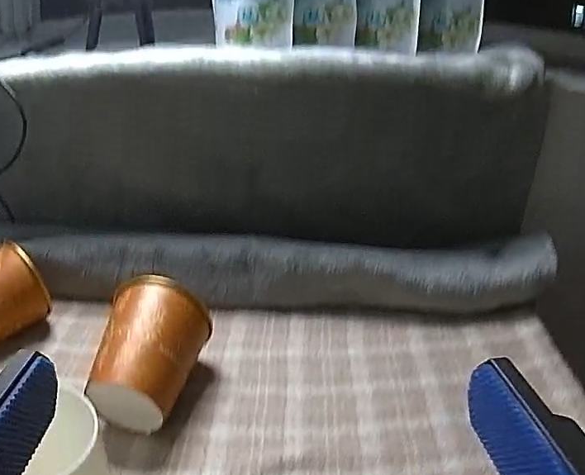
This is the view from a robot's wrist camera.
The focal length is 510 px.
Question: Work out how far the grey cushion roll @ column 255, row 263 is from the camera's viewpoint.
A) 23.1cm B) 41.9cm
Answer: B

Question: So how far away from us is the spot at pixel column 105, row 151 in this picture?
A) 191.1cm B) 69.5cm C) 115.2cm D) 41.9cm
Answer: D

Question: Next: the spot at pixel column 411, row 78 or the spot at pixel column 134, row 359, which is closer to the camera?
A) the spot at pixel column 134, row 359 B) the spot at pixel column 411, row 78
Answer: A

